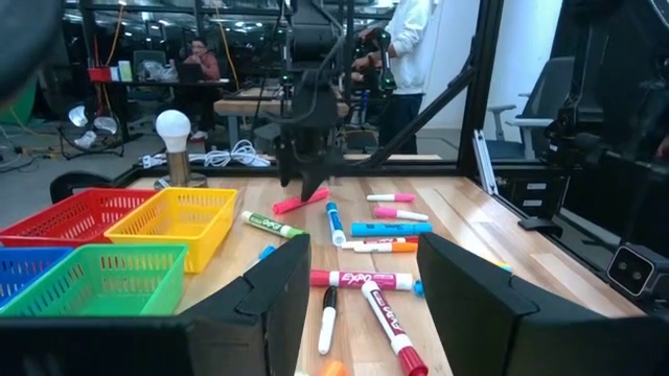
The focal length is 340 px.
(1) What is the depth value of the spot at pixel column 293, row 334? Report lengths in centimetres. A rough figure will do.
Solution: about 8 cm
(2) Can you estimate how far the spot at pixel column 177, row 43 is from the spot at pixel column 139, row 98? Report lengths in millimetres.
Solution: about 962 mm
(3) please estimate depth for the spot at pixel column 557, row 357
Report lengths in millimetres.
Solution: about 50 mm
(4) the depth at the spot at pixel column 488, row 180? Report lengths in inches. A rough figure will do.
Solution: about 27 in
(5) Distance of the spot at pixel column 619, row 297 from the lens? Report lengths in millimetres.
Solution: about 379 mm
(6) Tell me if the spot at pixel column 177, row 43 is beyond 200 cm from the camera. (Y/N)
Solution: Y
